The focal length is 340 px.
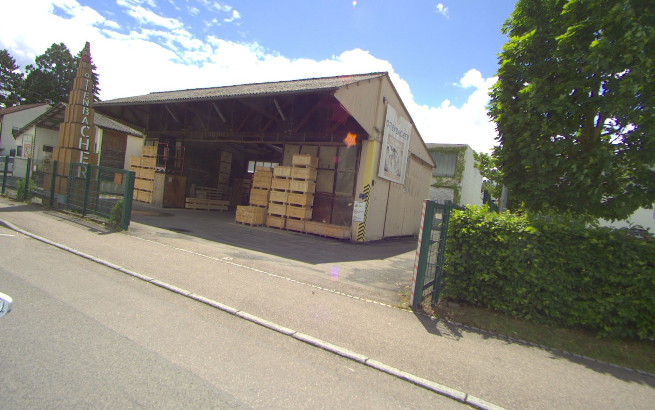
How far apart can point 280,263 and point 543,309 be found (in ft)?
17.4

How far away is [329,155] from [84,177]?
10.1 meters

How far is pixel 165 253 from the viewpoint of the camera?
25.4ft

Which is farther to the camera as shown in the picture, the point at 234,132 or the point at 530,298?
the point at 234,132

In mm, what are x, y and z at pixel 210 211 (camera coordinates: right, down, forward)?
(-8010, -198, 22835)

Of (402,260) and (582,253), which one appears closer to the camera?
(582,253)

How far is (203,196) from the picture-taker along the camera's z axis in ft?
80.4

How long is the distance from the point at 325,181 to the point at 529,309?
448 inches

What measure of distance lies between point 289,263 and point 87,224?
6763mm

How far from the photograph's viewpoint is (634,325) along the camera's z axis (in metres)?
5.03

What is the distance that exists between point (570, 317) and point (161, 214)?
1673 cm

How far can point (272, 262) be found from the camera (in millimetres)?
8019

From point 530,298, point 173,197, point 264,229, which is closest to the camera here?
point 530,298

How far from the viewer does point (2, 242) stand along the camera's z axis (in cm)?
705

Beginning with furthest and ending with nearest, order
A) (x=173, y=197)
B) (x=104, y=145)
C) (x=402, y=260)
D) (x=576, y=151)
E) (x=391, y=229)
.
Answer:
(x=104, y=145)
(x=173, y=197)
(x=391, y=229)
(x=402, y=260)
(x=576, y=151)

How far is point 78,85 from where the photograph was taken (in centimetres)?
1349

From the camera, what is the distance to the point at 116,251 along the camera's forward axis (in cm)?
738

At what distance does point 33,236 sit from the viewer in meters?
8.04

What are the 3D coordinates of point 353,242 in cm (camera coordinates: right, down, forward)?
(108, 118, 1491)

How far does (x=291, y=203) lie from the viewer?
15943mm

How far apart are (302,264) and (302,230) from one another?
7.40 metres

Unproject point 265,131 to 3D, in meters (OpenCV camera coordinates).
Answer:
(-3.40, -4.30, 18.16)

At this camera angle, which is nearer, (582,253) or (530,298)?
(582,253)
